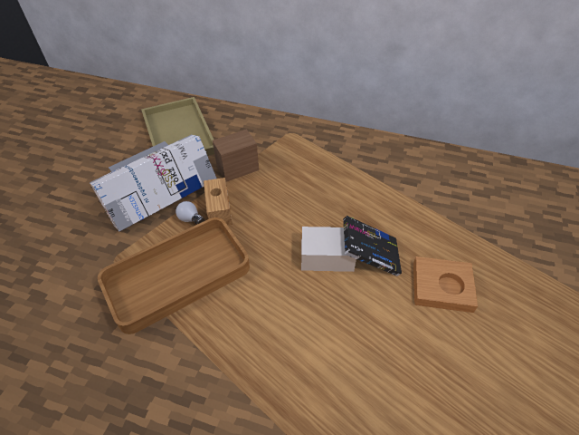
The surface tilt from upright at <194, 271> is 90 degrees.
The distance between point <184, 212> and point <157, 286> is 0.116 m.
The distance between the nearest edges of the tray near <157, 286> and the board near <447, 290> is 0.224 m.
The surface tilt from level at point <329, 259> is 88 degrees.
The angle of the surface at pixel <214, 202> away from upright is 90 degrees.
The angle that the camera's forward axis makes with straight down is 40 degrees.
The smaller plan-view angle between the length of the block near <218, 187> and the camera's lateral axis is 79 degrees.
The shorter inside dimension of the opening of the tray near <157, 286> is 0.089 m.
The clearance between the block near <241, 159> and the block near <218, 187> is 0.026 m.
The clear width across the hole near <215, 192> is 0.016 m.
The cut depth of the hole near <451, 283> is 0.011 m.
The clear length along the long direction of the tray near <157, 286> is 0.176 m.
